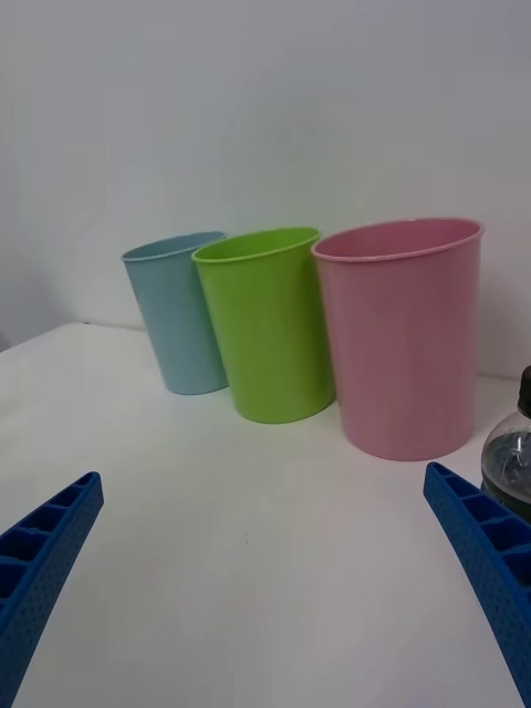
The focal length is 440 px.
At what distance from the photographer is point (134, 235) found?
84.9 cm

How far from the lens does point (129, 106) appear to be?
2.321ft

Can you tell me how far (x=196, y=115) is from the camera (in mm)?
647

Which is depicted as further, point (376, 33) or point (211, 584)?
point (376, 33)

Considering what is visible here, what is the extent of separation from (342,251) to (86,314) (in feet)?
2.633

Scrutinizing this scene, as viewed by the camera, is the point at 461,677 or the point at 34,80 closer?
the point at 461,677

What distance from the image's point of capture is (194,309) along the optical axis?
0.621 metres

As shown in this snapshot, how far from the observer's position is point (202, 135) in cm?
65.6

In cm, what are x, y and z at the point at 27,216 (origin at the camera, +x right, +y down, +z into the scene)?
(-56.3, -34.0, 103.8)

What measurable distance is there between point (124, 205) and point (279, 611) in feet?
2.443

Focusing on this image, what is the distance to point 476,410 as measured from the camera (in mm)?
515

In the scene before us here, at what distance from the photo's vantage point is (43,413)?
726mm

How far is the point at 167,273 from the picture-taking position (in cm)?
59.0

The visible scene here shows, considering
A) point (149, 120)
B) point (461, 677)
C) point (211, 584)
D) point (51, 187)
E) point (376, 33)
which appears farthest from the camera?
point (51, 187)

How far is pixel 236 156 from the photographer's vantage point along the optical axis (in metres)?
0.639

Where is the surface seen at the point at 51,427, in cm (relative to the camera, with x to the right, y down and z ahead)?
(-32.7, 11.0, 67.5)

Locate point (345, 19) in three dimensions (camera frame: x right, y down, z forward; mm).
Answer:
(96, -385, 488)

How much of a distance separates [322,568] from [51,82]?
0.916 meters

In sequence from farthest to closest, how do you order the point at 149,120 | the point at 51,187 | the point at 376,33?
the point at 51,187 > the point at 149,120 > the point at 376,33

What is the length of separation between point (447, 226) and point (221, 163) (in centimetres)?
36.2

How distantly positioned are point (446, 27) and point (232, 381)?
1.502ft

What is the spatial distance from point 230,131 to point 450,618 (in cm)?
63.2

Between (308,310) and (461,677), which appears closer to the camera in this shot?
(461,677)
